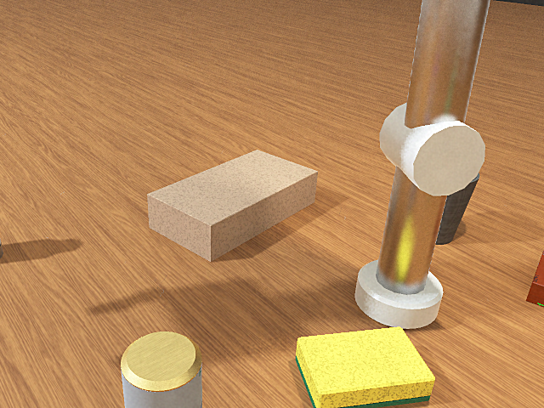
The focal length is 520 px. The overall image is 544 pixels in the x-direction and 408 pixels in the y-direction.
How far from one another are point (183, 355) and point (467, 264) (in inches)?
19.07

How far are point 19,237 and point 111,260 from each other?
146mm

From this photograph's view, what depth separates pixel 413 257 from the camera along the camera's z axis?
55.6 cm

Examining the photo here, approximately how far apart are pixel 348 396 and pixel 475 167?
0.798 feet

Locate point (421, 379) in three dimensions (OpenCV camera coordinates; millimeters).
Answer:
(134, 158, 478)

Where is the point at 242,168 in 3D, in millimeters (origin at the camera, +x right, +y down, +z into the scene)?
(-46, -55, 803)

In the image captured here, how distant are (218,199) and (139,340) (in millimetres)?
374

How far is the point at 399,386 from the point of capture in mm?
473

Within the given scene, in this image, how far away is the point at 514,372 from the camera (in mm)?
535

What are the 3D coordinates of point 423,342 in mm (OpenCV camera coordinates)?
(161, 148, 564)

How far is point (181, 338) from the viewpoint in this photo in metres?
0.352

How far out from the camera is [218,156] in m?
0.980

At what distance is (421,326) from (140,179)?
51.6 centimetres

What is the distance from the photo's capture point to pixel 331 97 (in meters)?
1.375

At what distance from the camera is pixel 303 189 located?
2.602ft

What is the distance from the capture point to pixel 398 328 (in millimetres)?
537

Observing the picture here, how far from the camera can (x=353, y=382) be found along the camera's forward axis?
0.468 m
